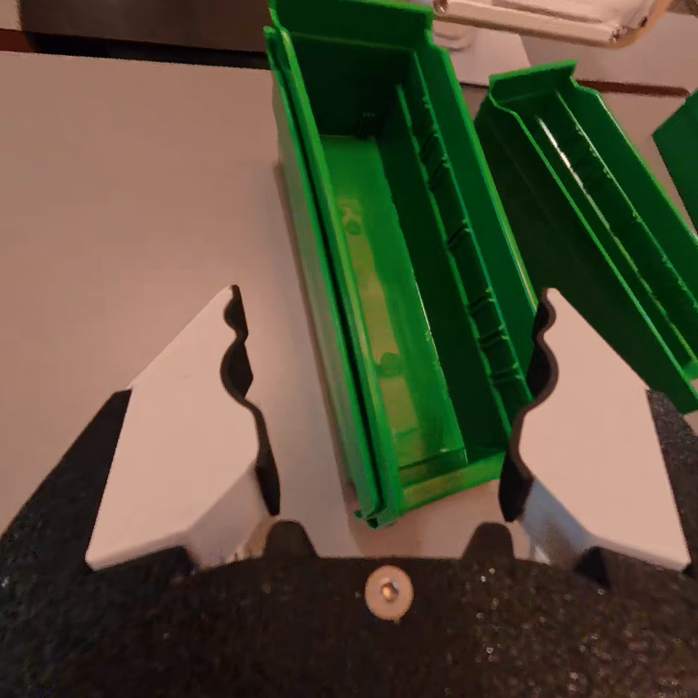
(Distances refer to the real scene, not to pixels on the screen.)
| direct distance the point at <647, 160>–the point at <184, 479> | 61.5 cm |
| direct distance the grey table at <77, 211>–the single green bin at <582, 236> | 35.3 cm |
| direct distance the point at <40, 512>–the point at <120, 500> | 1.2 cm |
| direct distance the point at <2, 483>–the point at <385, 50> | 34.5 cm |
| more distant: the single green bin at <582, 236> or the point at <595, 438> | the single green bin at <582, 236> |
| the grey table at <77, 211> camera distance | 28.5 cm |
